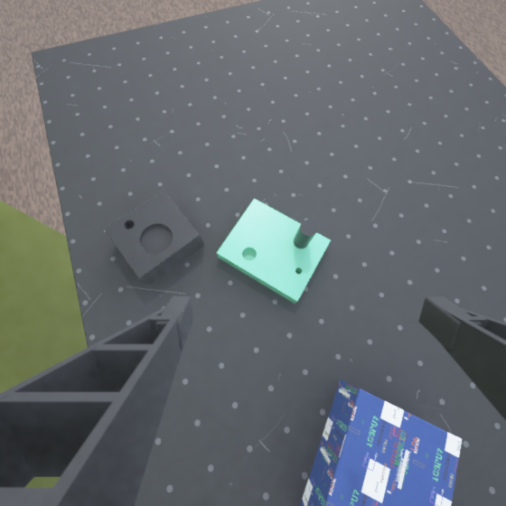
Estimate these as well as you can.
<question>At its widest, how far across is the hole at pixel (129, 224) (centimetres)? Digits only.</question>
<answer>1.1</answer>
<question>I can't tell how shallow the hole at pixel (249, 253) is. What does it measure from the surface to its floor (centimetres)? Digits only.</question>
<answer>0.9</answer>
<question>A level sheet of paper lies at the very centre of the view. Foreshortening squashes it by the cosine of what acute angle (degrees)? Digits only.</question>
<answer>18</answer>
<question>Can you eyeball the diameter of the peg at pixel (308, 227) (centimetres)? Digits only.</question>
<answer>1.8</answer>
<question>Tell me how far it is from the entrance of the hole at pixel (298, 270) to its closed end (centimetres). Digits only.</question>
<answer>1.4</answer>
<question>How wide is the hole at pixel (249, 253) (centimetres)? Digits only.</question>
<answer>1.6</answer>
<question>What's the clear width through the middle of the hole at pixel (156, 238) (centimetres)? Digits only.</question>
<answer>3.4</answer>
